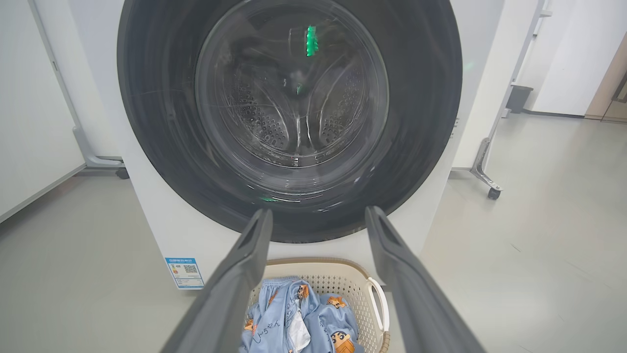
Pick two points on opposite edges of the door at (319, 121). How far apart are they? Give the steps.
Real span: about 46.8 cm
Endpoints: (129, 121), (453, 121)
Span in the image = 453 - 129 = 324 px
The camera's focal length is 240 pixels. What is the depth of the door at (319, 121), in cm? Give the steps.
Depth = focal length * real span / span in the image = 240 * 46.8 / 324 = 34.7 cm
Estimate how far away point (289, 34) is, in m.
0.345
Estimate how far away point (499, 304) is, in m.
0.632
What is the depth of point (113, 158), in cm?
100.6
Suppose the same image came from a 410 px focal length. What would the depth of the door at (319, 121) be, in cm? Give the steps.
Depth = focal length * real span / span in the image = 410 * 46.8 / 324 = 59.2 cm
